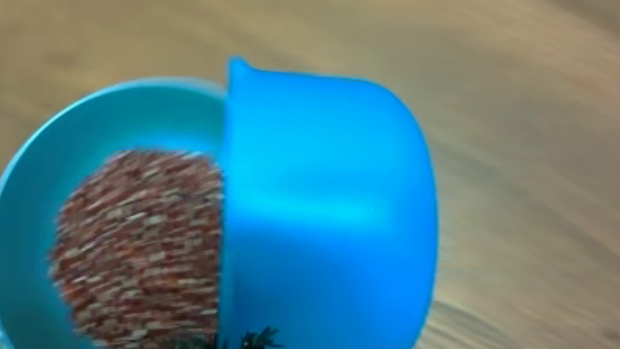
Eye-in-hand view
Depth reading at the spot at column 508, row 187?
Estimated at 38.1 cm.

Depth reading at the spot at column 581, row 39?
Estimated at 42.2 cm.

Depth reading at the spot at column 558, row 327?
Estimated at 36.0 cm.

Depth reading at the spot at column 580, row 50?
Estimated at 41.9 cm.

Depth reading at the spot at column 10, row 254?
Estimated at 23.4 cm.

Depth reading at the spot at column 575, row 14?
Estimated at 42.7 cm.

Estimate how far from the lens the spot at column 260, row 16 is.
Somewhere near 38.8 cm.

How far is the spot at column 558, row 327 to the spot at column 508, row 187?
Close to 9.8 cm.

